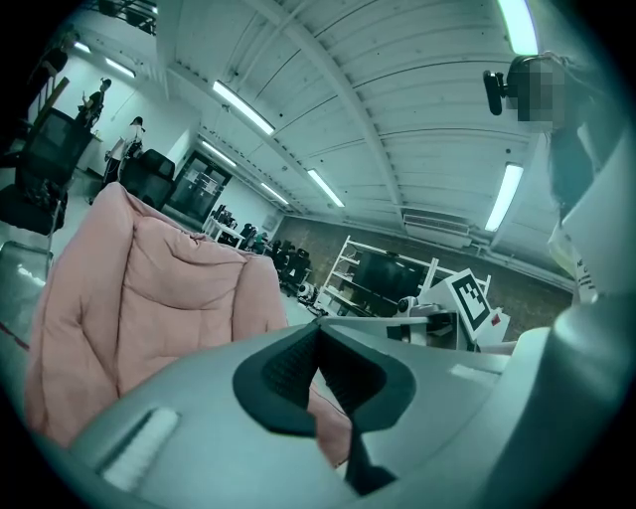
### the camera and pixel (332, 149) more than 1 m apart? Reply YES or NO.
YES.

### Say the depth of pixel (380, 286).
2.79 m.

### Pixel (222, 213) or pixel (257, 131), which one's closer?
Pixel (257, 131), I think.

### Relative to the camera, is pixel (256, 144) nearer than pixel (292, 120)? Reply YES or NO.
NO.

### Check whether the distance from the camera to pixel (280, 147) is below 2 m. Reply YES or NO.
NO.

